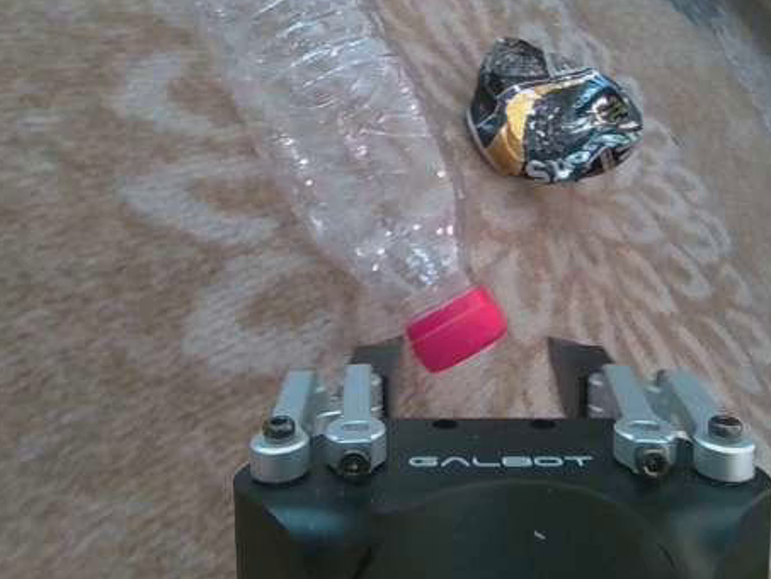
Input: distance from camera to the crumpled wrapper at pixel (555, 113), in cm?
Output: In this image, the depth of the crumpled wrapper at pixel (555, 113) is roughly 34.8 centimetres.
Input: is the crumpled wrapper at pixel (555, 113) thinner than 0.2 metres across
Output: yes
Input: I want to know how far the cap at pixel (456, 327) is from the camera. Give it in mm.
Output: In camera coordinates, the cap at pixel (456, 327) has a depth of 202 millimetres.
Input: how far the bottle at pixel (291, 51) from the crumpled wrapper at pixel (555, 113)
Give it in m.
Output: The distance separating the bottle at pixel (291, 51) and the crumpled wrapper at pixel (555, 113) is roughly 0.172 metres.
